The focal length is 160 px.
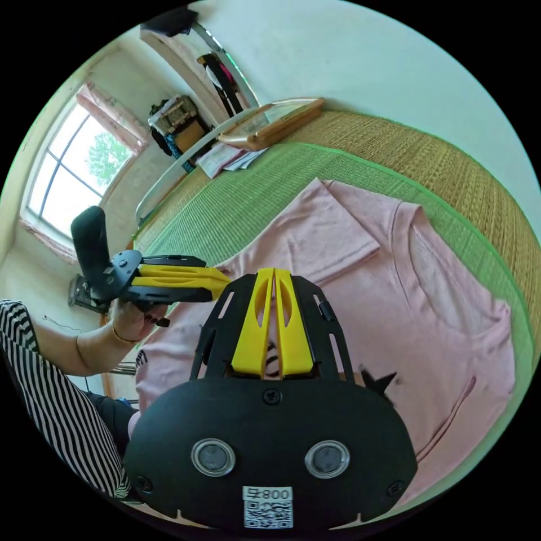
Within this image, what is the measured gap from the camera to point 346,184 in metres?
0.254

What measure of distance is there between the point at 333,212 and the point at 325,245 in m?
0.068

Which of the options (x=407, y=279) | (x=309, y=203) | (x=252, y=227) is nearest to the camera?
(x=407, y=279)

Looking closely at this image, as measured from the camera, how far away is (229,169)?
480 mm

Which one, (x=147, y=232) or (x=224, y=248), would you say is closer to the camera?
(x=224, y=248)

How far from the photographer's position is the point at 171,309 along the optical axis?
13.46 inches

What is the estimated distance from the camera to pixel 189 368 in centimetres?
26.4

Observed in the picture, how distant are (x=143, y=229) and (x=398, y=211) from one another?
1.056 metres

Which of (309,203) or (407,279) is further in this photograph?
(309,203)

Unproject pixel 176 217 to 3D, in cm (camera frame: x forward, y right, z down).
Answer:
(53.8, -38.3, -22.6)

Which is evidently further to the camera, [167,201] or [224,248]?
[167,201]

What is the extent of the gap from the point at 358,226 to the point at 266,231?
16.3 cm

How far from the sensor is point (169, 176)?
26.13 inches

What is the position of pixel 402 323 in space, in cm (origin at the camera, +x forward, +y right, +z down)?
(15.6, 16.3, 6.2)

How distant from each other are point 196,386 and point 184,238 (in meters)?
0.494

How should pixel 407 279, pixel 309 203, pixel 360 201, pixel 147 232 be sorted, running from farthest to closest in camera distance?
pixel 147 232 → pixel 309 203 → pixel 360 201 → pixel 407 279

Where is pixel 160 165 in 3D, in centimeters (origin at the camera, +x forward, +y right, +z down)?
(201.1, -202.6, -194.1)

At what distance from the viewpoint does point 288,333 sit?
2.87 inches

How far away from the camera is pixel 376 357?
0.156 m

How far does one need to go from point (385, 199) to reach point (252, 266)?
26.3cm

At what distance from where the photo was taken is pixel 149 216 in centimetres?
70.6

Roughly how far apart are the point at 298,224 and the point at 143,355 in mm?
515

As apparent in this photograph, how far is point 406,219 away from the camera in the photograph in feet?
0.606
